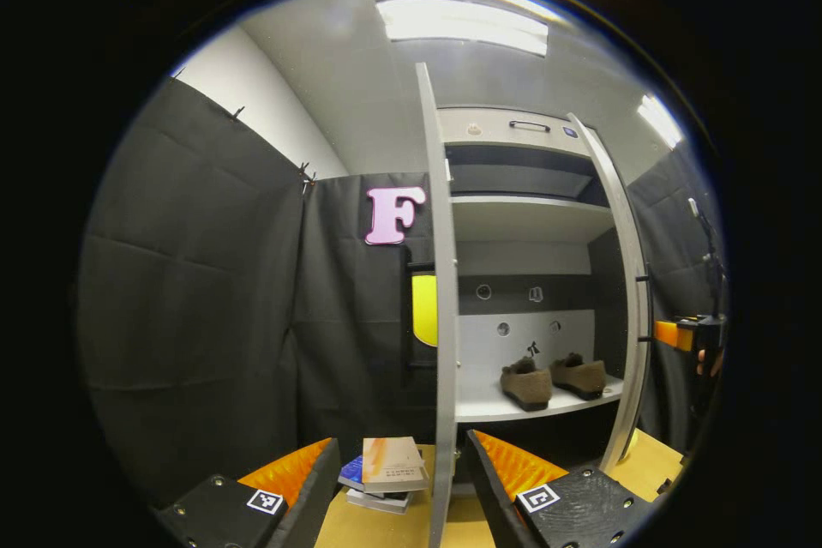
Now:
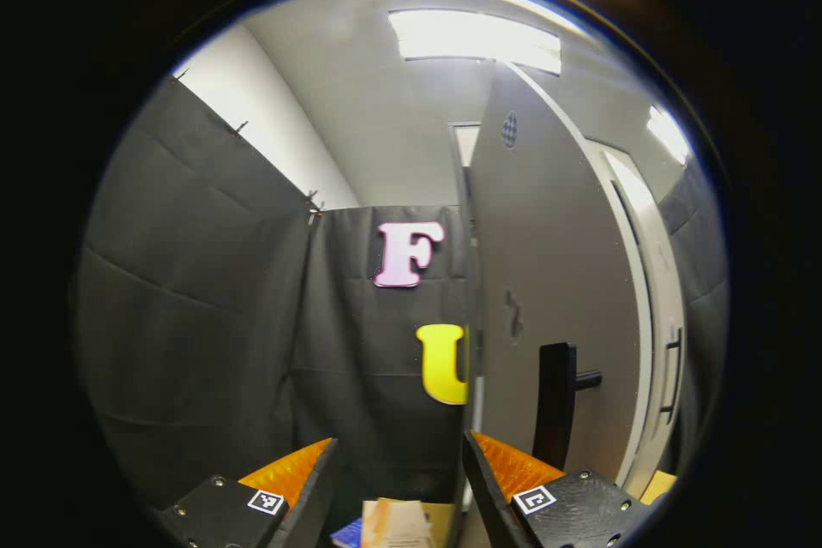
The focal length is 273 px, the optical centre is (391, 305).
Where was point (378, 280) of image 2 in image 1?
[368, 239]
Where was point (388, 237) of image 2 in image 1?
[376, 201]
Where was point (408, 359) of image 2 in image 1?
[395, 307]
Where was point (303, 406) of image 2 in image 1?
[304, 354]
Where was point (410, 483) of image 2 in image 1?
[400, 422]
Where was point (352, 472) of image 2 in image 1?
[349, 416]
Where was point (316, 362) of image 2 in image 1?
[315, 315]
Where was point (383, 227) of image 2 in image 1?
[371, 192]
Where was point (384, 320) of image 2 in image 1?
[374, 274]
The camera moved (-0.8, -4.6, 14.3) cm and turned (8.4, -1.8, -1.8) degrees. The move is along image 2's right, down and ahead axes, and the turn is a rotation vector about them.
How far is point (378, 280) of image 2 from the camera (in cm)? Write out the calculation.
Match in image 1: (368, 239)
Lens distortion: too large to triangulate
Depth ≈ 122.3 cm
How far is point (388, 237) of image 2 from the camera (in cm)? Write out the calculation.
Match in image 1: (376, 201)
Lens distortion: too large to triangulate
Depth ≈ 126.5 cm
